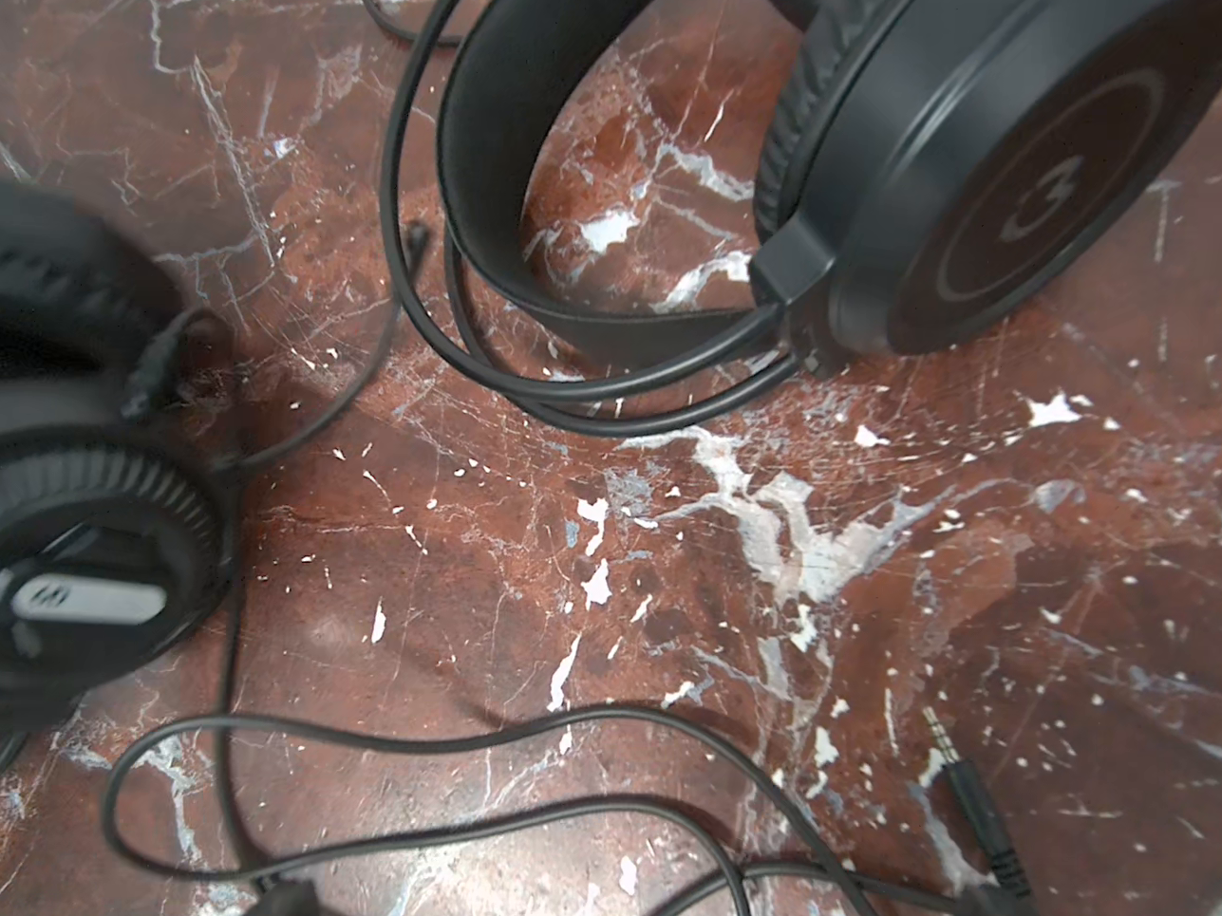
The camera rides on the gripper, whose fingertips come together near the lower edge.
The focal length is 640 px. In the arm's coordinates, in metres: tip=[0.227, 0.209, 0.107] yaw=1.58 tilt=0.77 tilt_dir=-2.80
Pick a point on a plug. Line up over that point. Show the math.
Plug: pixel (977, 801)
Where the gripper would land: (722, 817)
Offset right in the image ≈ 0.065 m
Offset up in the image ≈ 0.007 m
Image right, in the arm's axes = (cos(yaw), sin(yaw)) = (cos(1.58), sin(1.58)) = (-0.009, 1.000)
Image up, in the arm's axes = (-sin(yaw), cos(yaw)) = (-1.000, -0.009)
Move = offset right × image right + offset up × image up = 0.065 × (-0.009, 1.000) + 0.007 × (-1.000, -0.009) = (-0.008, 0.065) m
Target = tip + move = (0.227, 0.209) + (-0.008, 0.065) = (0.219, 0.274) m
Distance to move = √((-0.008)² + 0.065²) = 0.065 m
Lined up before the move (within 0.02 m)? 0.065 ≥ 0.02, so no
